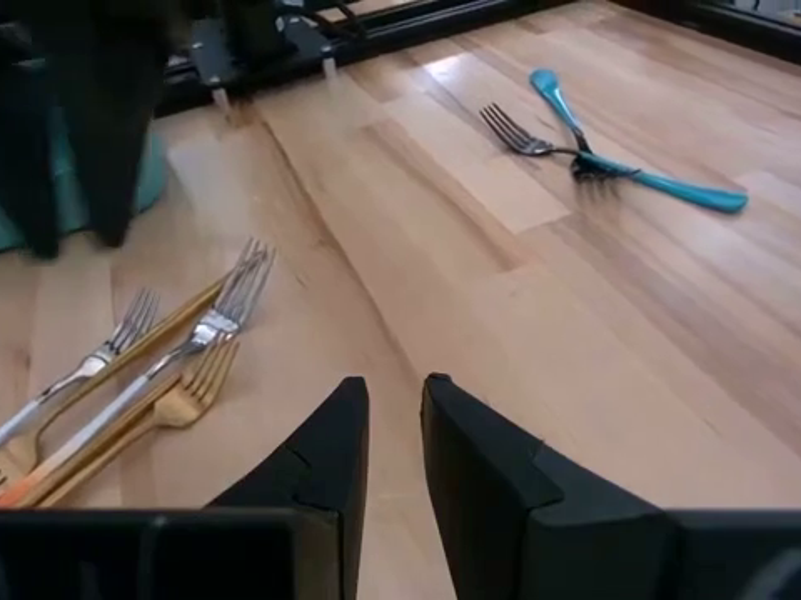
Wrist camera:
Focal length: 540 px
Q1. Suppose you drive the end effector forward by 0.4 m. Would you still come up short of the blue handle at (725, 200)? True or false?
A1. false

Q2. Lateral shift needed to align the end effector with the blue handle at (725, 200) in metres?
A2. 0.204 to the right

